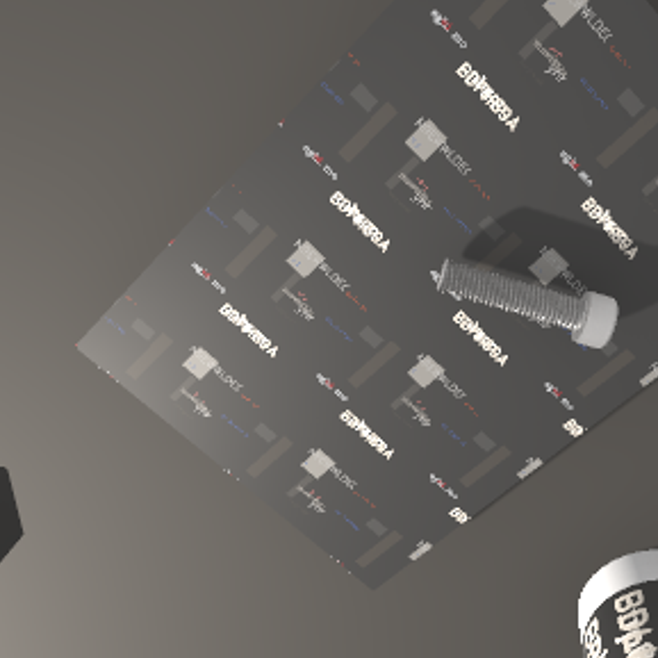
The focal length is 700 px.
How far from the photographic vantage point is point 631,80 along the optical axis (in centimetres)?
17.2

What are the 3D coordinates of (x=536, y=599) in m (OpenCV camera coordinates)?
(0.083, 0.108, 0.276)

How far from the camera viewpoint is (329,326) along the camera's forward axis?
22.2 cm

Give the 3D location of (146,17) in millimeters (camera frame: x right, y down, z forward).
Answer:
(-54, -94, 215)

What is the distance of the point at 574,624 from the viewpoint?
0.278 metres

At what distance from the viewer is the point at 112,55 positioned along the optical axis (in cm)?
22.2

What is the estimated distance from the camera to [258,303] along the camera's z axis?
22.4 centimetres

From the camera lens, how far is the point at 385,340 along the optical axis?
22.0 centimetres

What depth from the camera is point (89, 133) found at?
0.769ft

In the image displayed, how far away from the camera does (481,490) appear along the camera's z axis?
0.236 metres
